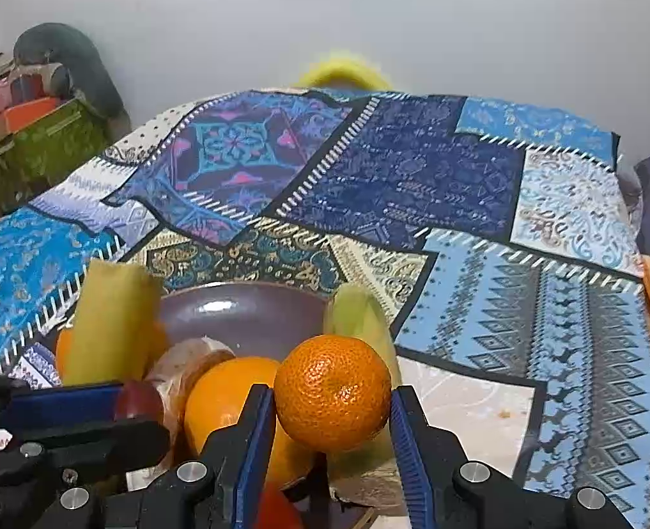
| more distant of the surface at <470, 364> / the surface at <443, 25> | the surface at <443, 25> |
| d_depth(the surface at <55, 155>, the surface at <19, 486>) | 1.118 m |
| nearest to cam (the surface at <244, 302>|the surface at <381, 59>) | the surface at <244, 302> |
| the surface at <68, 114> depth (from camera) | 1.208 m |
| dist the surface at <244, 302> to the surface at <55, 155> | 1.392 m |
